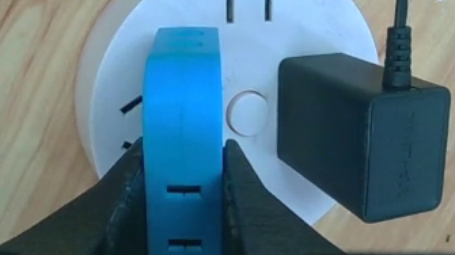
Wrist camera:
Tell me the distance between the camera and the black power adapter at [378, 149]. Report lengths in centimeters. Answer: 14 centimetres
